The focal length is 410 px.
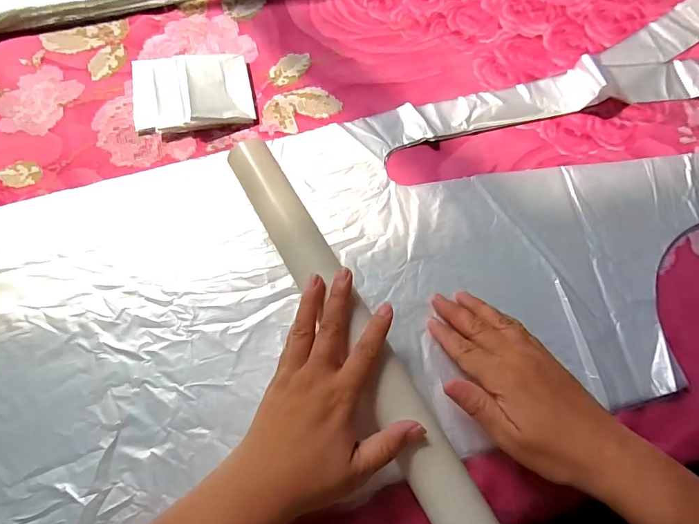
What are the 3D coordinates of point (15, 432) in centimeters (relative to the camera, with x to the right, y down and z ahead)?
(-25.9, 13.1, 31.5)

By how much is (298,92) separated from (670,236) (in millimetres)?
371

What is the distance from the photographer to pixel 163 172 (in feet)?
1.257

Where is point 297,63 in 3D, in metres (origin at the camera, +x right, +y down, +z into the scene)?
(-0.056, -0.213, 0.429)

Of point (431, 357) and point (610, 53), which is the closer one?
point (431, 357)

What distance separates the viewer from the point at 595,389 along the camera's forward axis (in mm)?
336

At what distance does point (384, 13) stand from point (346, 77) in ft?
0.324

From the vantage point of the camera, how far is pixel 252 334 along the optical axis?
1.127 feet

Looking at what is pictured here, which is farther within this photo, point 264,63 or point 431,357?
point 264,63

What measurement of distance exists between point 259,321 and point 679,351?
33.8cm

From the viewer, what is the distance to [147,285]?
0.351 meters

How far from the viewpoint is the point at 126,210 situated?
36.7cm

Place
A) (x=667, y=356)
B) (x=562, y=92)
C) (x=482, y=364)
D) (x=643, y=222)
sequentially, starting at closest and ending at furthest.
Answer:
(x=482, y=364)
(x=667, y=356)
(x=643, y=222)
(x=562, y=92)

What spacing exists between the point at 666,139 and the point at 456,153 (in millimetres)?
205

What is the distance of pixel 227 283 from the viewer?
1.163 feet

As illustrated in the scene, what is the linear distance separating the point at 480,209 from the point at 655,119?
0.208 metres

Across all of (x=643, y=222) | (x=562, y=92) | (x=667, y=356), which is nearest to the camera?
(x=667, y=356)

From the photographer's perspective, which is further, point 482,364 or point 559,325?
point 559,325

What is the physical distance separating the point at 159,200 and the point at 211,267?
8.4 cm

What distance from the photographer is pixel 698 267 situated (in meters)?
0.373

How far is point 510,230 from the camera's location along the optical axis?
1.237 ft

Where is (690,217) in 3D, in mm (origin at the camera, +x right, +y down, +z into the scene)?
(304, -41, 386)

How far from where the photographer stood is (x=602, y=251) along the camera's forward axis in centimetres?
37.6
